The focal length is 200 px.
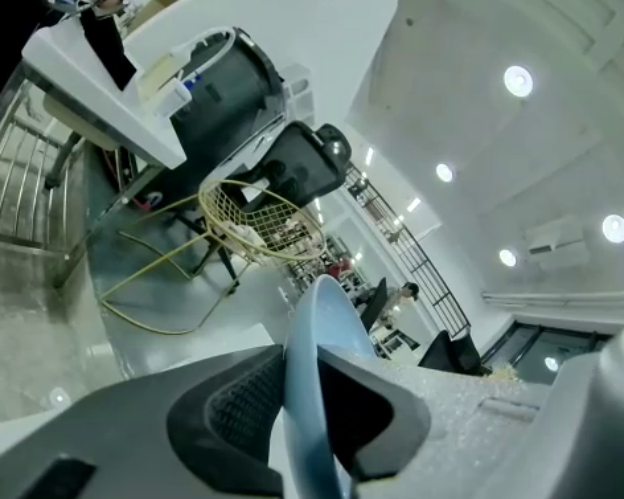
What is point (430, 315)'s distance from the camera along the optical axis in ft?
16.97

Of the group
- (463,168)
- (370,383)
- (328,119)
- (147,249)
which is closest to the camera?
(370,383)

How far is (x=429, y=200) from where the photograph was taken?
6.01 m

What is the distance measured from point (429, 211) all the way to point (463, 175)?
1535 millimetres

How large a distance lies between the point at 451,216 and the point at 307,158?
6314 millimetres

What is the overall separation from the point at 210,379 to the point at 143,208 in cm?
117.3

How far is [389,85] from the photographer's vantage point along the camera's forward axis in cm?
475.8

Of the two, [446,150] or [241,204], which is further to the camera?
[446,150]

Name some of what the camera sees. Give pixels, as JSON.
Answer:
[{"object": "blue plate", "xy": [316, 314]}]

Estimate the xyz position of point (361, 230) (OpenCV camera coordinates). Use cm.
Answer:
(147.1, -54.3, 585.9)

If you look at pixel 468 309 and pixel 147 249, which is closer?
pixel 147 249

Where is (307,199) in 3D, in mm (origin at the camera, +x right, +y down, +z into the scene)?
(-23, -268, 1044)

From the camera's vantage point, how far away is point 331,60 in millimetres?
2008

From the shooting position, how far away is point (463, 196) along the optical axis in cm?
494.9

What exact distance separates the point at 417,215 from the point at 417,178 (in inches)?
48.31

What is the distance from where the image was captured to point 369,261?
5.74 meters

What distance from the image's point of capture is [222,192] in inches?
39.59

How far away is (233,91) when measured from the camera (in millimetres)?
770
